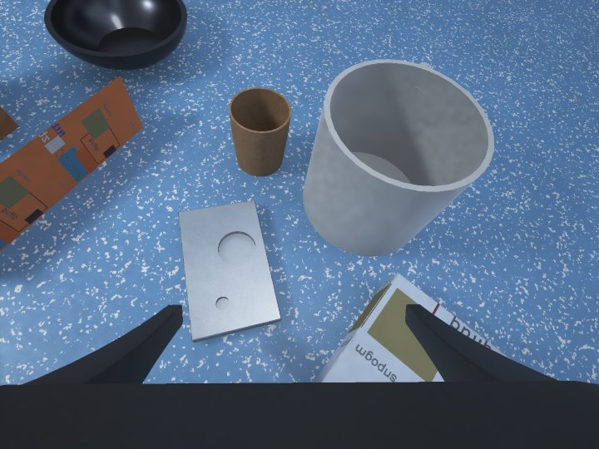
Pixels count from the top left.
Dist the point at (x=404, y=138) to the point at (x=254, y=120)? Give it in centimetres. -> 11
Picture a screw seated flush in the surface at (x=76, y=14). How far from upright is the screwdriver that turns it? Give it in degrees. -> 53
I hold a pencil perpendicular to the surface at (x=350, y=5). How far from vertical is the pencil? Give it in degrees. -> 0
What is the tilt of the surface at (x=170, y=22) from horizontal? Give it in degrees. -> 46
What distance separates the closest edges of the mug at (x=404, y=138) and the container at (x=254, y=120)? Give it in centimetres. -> 2
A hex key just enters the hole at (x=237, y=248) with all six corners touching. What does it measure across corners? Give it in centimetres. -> 2
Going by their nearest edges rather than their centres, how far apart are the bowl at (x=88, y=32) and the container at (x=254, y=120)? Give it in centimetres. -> 8
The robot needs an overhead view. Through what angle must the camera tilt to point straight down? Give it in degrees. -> 27
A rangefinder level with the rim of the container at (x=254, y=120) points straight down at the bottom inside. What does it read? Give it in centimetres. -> 4
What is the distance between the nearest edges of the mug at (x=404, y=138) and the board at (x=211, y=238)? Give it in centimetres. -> 3
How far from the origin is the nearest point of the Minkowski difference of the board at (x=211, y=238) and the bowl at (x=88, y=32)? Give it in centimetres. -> 12
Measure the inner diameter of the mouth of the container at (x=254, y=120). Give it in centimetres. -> 4
